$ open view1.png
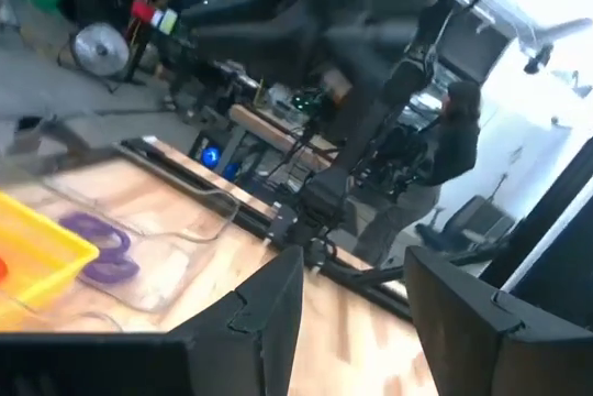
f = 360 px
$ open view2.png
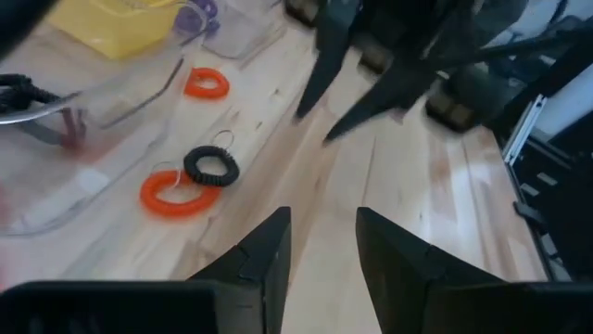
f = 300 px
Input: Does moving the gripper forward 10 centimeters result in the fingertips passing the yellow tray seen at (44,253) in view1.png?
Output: no
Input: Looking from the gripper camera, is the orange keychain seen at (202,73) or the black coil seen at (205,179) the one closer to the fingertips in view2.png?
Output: the black coil
